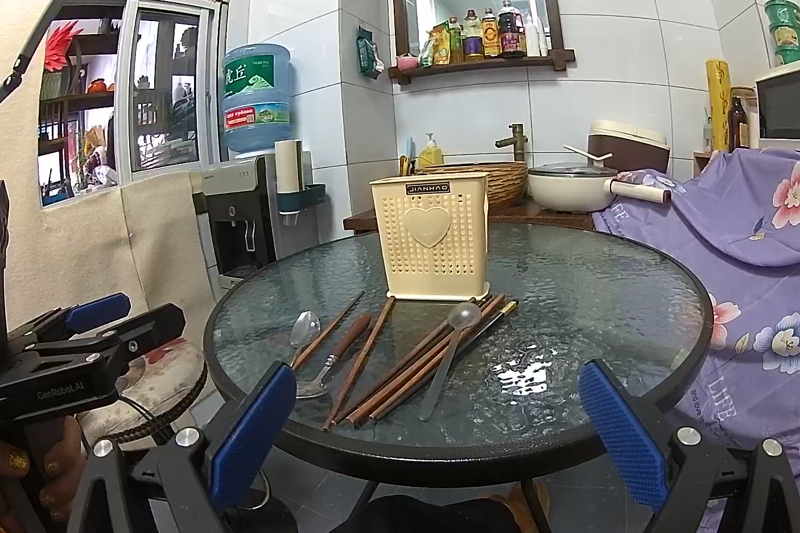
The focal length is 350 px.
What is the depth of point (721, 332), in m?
0.50
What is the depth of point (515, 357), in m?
0.31
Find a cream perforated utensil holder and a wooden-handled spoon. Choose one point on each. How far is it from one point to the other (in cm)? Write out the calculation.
Cream perforated utensil holder: at (437, 241), depth ≈ 42.5 cm
Wooden-handled spoon: at (352, 334), depth ≈ 35.6 cm
Gap across the image ≈ 13.5 cm
Depth gap = 42.5 - 35.6 = 6.9 cm
Distance = sqrt(gap across the image^2 + depth gap^2) = sqrt(13.5^2 + 6.9^2) = 15.2 cm
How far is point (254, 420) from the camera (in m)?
0.08
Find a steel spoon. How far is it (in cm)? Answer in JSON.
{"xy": [304, 329], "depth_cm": 35.5}
